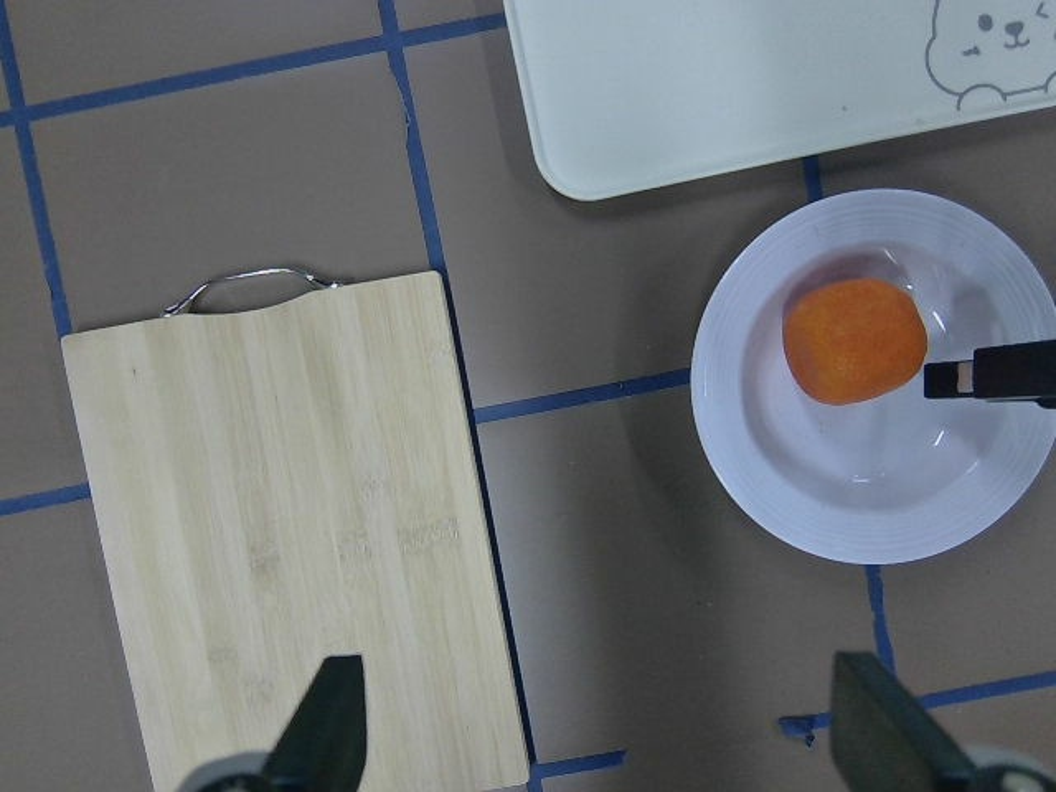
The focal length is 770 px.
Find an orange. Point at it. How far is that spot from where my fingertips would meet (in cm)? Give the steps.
Where the fingertips would meet: pixel (591, 673), depth ≈ 16.0 cm
Orange: pixel (855, 337), depth ≈ 41.6 cm
Forward = object depth − fingertip depth = 41.6 − 16.0 = 25.6 cm
Right of the fingertips ≈ 16.3 cm
Down from the fingertips ≈ -9.1 cm
Total distance = √(forward² + right² + down²) = √(25.6² + 16.3² + (-9.1)²) = 31.7 cm
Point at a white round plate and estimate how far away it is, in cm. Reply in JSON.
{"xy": [896, 477], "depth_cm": 47.8}
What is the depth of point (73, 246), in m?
0.483
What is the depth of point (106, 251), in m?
0.483
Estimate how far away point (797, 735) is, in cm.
50.0
